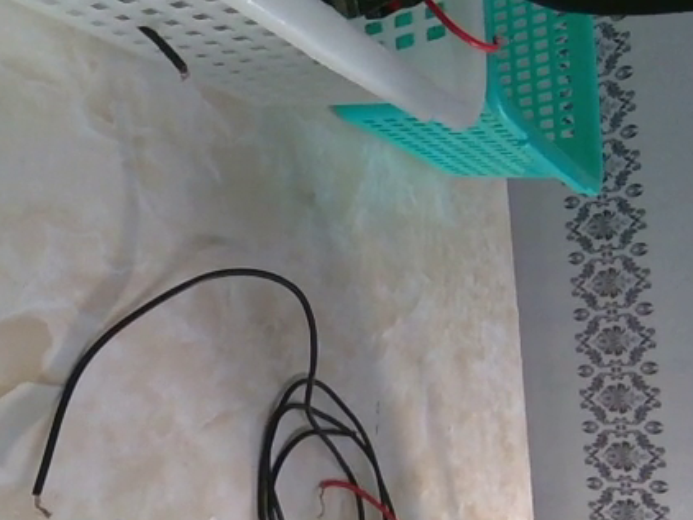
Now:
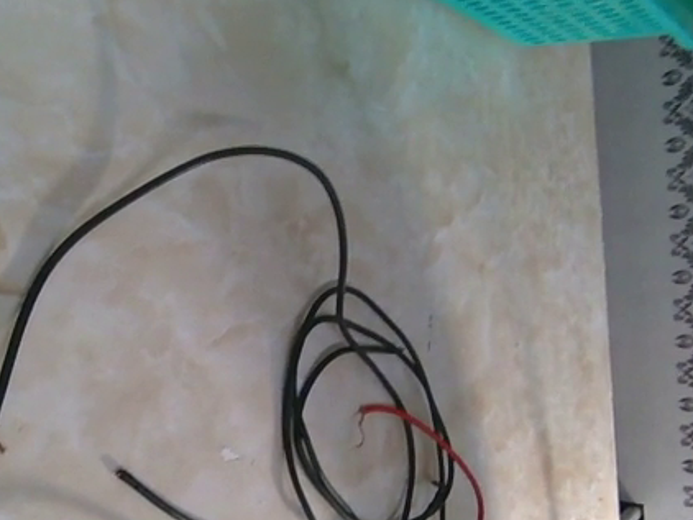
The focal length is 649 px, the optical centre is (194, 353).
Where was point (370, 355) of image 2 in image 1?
[329, 437]
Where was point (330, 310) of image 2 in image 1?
[299, 399]
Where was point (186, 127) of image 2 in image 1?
[190, 247]
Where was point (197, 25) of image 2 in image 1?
[201, 165]
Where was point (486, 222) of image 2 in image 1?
[423, 322]
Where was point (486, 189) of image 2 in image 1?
[423, 294]
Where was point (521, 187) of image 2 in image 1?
[451, 292]
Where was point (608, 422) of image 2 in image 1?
[527, 498]
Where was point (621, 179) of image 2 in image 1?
[534, 284]
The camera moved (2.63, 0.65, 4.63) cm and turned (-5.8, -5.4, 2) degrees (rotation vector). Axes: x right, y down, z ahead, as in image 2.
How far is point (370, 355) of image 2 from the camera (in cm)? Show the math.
Match in image 1: (329, 437)
Lens distortion: small
With the camera's turn undone = (329, 437) rotated by (5.8, 5.4, -2) degrees = (395, 366)
Parallax in x = 395 - 370 = 25 px
Pixels from centre = 395 - 194 = 201 px
Depth = (focal length * move right - pixels from centre * move ahead) / parallax = (649 * 2.63 - 201 * 4.63) / 25 = (1706.87 - 930.63) / 25 = 776.24 / 25 = 31.0 cm
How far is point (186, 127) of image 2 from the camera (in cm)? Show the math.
Match in image 1: (190, 247)
Lens distortion: small
With the camera's turn undone = (190, 247) rotated by (5.8, 5.4, -2) degrees = (247, 177)
Parallax in x = 247 - 186 = 61 px
Pixels from centre = 247 - 194 = 53 px
Depth = (focal length * move right - pixels from centre * move ahead) / parallax = (649 * 2.63 - 53 * 4.63) / 61 = (1706.87 - 245.39) / 61 = 1461.48 / 61 = 24.0 cm
